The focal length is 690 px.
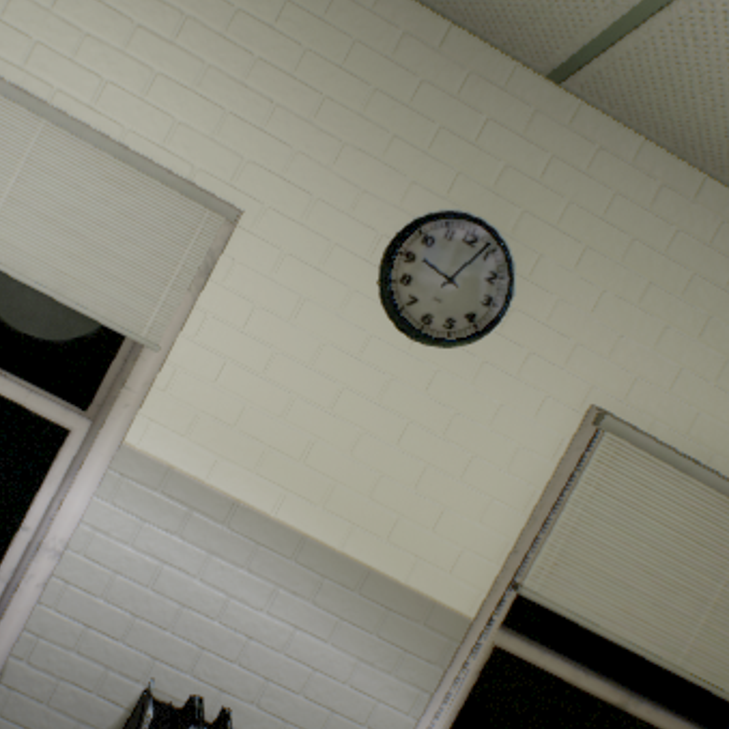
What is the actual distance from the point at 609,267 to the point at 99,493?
1.86 metres

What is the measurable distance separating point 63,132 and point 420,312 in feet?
4.11

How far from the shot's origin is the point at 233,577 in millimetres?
2245

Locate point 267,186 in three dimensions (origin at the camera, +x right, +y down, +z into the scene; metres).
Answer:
(-0.33, -0.58, 2.21)

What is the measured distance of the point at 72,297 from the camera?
2.04 m

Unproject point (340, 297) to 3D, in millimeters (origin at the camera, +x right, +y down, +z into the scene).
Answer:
(-94, -218, 2276)

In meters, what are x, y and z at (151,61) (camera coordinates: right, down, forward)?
(-0.68, -0.96, 2.11)

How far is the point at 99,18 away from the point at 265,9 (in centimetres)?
52

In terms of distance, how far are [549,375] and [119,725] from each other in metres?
1.86

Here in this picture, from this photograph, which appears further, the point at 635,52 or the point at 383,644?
the point at 383,644

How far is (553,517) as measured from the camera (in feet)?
8.01

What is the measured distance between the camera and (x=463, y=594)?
7.92ft

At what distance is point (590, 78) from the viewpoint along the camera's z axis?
225 cm

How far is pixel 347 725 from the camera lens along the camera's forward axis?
235 cm

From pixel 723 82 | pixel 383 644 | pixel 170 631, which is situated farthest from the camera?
pixel 383 644

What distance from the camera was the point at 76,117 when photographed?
2.07 m

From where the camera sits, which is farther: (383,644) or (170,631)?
(383,644)

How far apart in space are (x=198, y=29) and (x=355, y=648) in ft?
6.88

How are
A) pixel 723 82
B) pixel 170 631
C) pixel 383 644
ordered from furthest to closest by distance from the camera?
pixel 383 644
pixel 170 631
pixel 723 82

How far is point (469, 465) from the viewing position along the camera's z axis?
240cm

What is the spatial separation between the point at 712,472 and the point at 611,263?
2.63ft

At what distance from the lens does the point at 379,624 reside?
2.36 m

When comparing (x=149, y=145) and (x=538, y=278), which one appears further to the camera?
(x=538, y=278)
